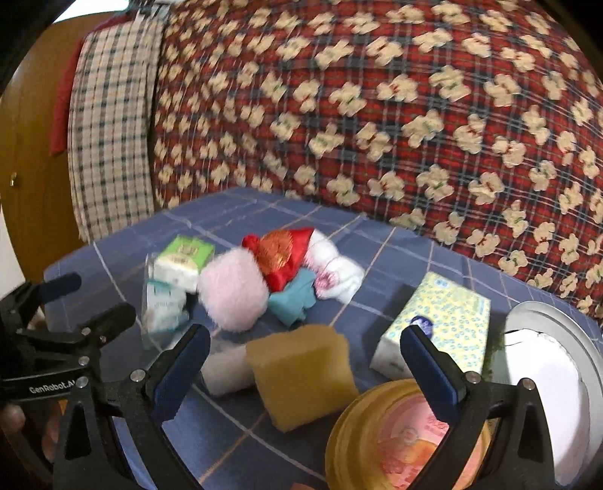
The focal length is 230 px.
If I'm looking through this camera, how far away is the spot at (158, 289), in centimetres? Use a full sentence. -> From the viewpoint of this photo, the spot at (158, 289) is 18.8 centimetres away.
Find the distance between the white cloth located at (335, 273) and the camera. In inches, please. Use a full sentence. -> Looking through the camera, the white cloth located at (335, 273) is about 9.7 inches away.
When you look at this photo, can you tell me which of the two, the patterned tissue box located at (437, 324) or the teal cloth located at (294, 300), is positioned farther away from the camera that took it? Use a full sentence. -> Of the patterned tissue box located at (437, 324) and the teal cloth located at (294, 300), the one farther from the camera is the teal cloth.
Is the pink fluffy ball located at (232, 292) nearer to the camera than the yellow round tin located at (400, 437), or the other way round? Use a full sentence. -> Of the two, the yellow round tin located at (400, 437) and the pink fluffy ball located at (232, 292), the one nearest the camera is the yellow round tin.
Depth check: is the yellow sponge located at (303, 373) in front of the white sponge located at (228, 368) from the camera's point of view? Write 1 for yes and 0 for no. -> 1
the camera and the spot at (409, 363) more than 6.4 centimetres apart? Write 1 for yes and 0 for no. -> 1
